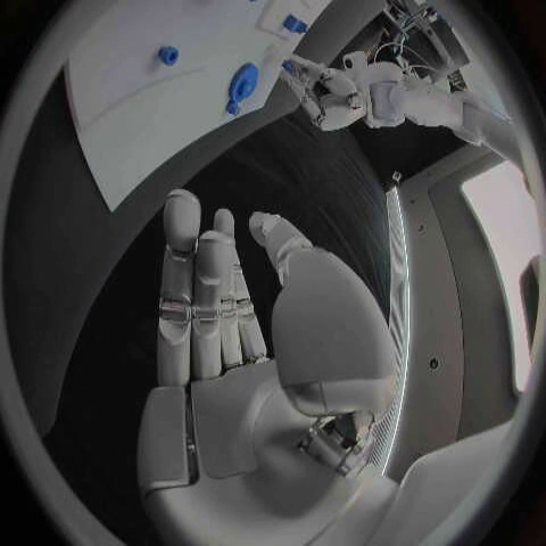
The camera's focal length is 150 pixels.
Can you tell how much farther the camera is from point x=224, y=117 than from point x=208, y=110? Reply in plain English.
Depth-wise, point x=224, y=117 exceeds point x=208, y=110 by 4.9 cm.
Figure out whether point x=208, y=148 or point x=157, y=154 is nearer the camera. Reply in plain English.
Between point x=157, y=154 and point x=208, y=148, the one that comes first in depth is point x=157, y=154.
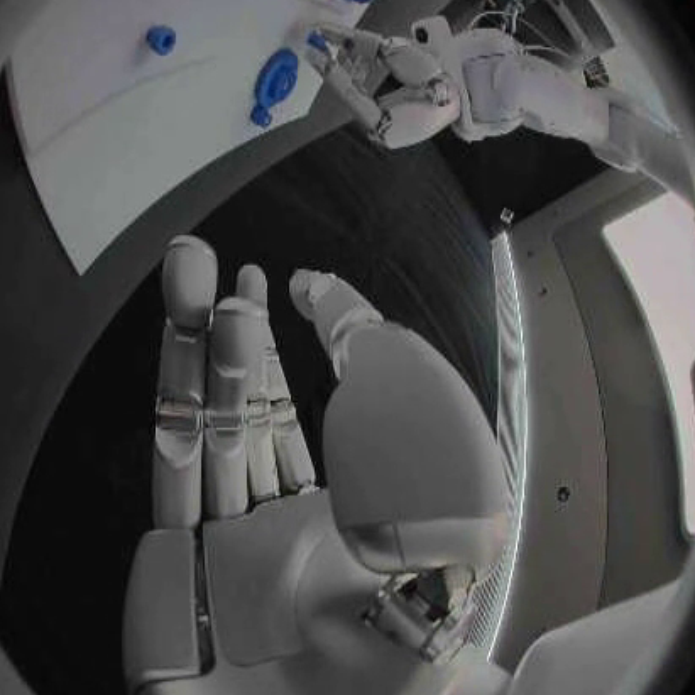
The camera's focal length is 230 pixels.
Can you tell how much farther the camera is from point x=183, y=164 than from point x=142, y=173? Reply in plain English.
Depth-wise, point x=183, y=164 exceeds point x=142, y=173 by 4.3 cm.
Figure out whether point x=207, y=185 or point x=227, y=136 is nearer the camera. Reply in plain English.
Between point x=227, y=136 and point x=207, y=185, the one that comes first in depth is point x=227, y=136.
